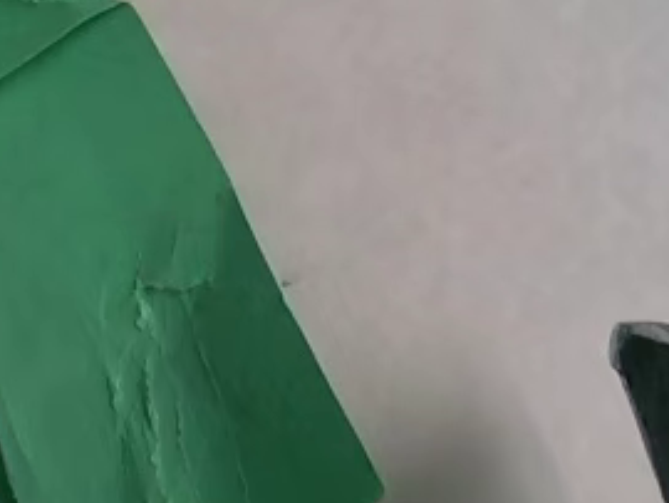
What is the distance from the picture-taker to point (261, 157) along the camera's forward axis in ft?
0.450

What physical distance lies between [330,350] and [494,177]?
34 millimetres

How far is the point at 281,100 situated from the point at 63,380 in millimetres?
52

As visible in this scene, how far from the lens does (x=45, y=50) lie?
5.45 inches

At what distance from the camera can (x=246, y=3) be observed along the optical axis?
0.494 feet

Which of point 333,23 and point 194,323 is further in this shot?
point 333,23

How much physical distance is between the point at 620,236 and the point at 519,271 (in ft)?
0.046

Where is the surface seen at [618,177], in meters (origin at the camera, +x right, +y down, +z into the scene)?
(0.038, -0.010, 0.134)

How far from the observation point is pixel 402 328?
12.4 cm

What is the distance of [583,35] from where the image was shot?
0.144 metres

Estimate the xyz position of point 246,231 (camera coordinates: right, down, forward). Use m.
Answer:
(-0.012, -0.003, 0.127)

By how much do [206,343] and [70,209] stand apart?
0.027m

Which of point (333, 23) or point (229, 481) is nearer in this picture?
point (229, 481)

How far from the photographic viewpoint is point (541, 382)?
120 millimetres

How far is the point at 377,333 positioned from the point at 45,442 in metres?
0.043

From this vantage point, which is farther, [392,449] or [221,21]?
[221,21]

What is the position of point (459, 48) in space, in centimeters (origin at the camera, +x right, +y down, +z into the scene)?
(1.8, -3.0, 14.4)

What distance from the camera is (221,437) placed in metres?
0.115

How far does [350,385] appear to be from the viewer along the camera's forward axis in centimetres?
12.0

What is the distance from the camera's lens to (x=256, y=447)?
0.115 m

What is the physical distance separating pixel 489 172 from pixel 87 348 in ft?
0.191
